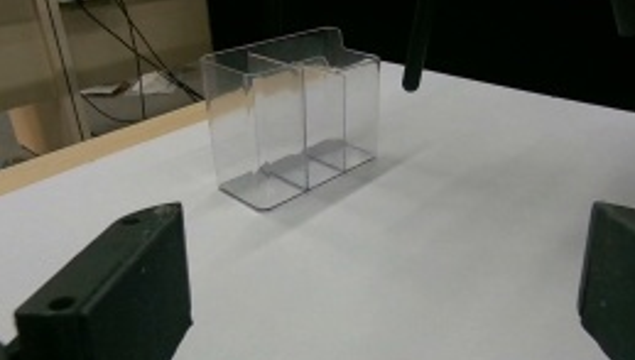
### Need the camera-distance difference: the spot at x=354, y=111 minus the spot at x=167, y=236. (Unit: centimetres) Use a full sentence.
How much farther the spot at x=354, y=111 is than the spot at x=167, y=236 from the camera: 31.9 centimetres.

### depth of the spot at x=405, y=153
(Unit: centimetres) Use a full sentence.
The distance from the camera to the spot at x=405, y=153 is 46.0 centimetres.

### Is the spot at x=261, y=57 or is the spot at x=180, y=55 the farther one from the camera? Use a full sentence.
Checking the spot at x=261, y=57 against the spot at x=180, y=55, the farther from the camera turns out to be the spot at x=180, y=55.

### The spot at x=437, y=351 or the spot at x=96, y=13, which one's closer? Use a full sentence.
For the spot at x=96, y=13 versus the spot at x=437, y=351, closer to the camera is the spot at x=437, y=351.

